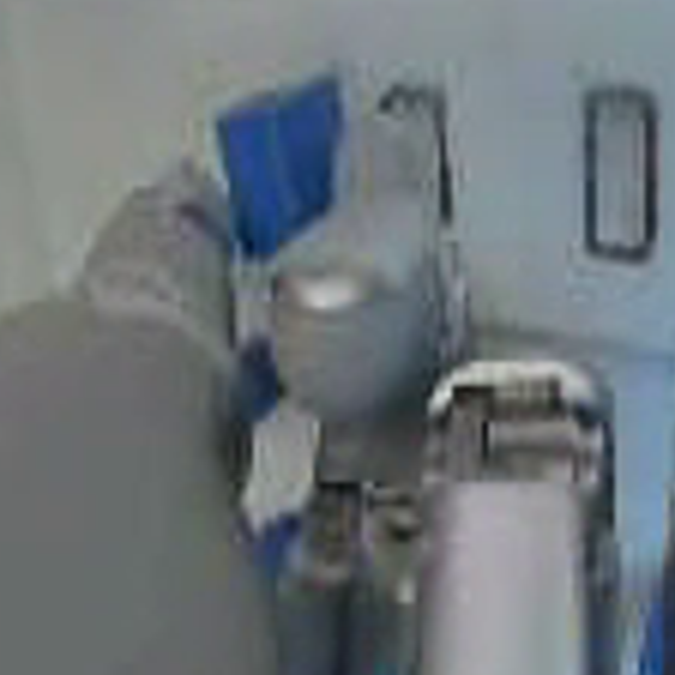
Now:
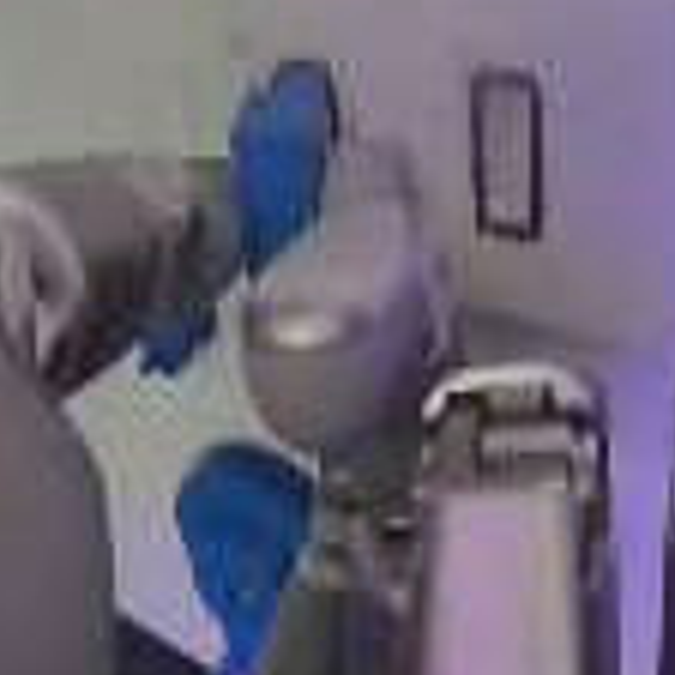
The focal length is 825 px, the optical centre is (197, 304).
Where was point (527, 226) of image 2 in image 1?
[638, 247]
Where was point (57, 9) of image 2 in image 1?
[145, 50]
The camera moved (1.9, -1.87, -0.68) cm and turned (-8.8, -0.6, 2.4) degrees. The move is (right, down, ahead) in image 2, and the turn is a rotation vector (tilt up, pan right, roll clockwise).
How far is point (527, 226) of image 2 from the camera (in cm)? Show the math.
In image 1: (638, 247)
Lens distortion: too large to triangulate
Estimated depth ≈ 13.0 cm
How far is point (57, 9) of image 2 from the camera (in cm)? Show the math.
In image 1: (145, 50)
Lens distortion: too large to triangulate
Estimated depth ≈ 17.5 cm
